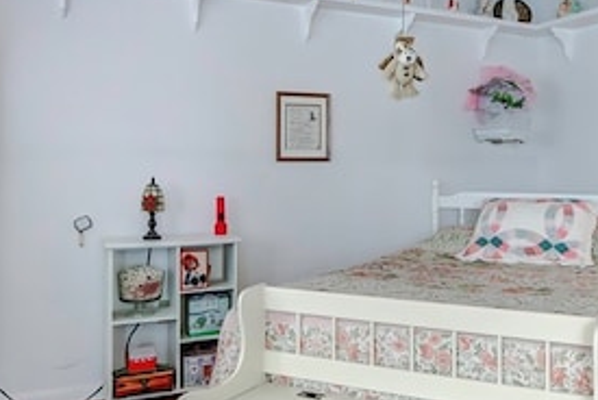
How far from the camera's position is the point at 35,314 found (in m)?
3.61

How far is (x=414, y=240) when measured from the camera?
428 cm

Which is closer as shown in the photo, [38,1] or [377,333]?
[377,333]

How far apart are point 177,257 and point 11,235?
834 millimetres

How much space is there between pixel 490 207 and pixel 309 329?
5.43 feet

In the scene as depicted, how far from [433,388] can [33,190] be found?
244 cm

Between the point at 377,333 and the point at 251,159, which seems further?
the point at 251,159

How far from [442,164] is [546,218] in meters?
1.21

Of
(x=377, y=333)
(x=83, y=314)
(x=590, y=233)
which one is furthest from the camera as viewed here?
(x=83, y=314)

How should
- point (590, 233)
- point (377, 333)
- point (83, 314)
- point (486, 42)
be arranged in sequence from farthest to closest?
1. point (486, 42)
2. point (83, 314)
3. point (590, 233)
4. point (377, 333)

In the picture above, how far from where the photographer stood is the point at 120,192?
12.1ft

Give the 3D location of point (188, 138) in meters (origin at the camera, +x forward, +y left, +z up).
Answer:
(3.80, 0.61, 0.37)

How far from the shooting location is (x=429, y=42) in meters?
4.30

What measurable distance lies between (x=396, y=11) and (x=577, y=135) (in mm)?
1587

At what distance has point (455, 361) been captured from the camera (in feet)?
6.64

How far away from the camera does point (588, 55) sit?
4.17 metres

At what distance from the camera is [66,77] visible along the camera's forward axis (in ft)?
11.8

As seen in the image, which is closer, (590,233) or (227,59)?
(590,233)

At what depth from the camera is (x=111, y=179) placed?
3.68 meters

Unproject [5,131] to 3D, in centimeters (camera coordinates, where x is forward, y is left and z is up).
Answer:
(351, 147, 37)

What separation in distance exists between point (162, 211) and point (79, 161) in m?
0.50

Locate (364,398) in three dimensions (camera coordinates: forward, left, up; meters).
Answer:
(2.21, -0.24, -0.68)

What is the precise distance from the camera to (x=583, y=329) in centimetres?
176
